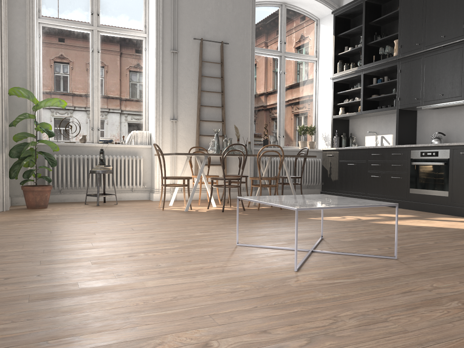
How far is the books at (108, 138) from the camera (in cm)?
672.7
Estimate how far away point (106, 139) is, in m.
6.692
